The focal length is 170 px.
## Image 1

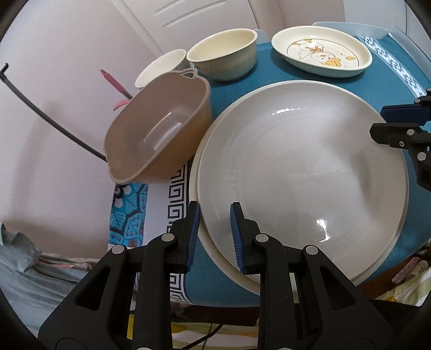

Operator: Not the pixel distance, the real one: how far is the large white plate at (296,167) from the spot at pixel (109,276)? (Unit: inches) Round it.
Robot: Roughly 6 in
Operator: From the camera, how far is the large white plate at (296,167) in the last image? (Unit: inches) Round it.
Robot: Roughly 6 in
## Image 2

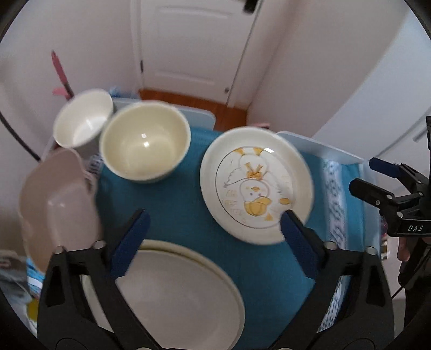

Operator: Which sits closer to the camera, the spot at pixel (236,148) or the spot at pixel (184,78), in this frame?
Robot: The spot at pixel (236,148)
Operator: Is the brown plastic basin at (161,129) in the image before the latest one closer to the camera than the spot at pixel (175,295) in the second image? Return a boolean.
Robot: False
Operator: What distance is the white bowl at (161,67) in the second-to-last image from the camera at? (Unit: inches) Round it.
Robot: Roughly 11 in
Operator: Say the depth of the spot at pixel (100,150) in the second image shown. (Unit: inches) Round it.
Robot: Roughly 6 in
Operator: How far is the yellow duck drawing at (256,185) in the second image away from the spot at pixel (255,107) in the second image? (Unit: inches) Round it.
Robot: Roughly 38 in
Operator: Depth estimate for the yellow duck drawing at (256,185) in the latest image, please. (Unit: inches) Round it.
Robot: Roughly 9 in
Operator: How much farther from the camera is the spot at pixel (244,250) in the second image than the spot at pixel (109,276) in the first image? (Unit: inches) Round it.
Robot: 6 in
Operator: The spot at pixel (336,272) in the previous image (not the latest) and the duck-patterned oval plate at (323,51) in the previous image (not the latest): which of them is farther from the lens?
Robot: The duck-patterned oval plate at (323,51) in the previous image (not the latest)
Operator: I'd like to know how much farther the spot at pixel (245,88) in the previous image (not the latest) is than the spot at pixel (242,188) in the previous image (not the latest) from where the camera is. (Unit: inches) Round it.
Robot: Roughly 3 in
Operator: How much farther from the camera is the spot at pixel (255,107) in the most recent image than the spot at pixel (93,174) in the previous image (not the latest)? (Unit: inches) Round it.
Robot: 20 in
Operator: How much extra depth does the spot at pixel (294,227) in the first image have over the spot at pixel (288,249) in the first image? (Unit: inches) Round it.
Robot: Roughly 2 in
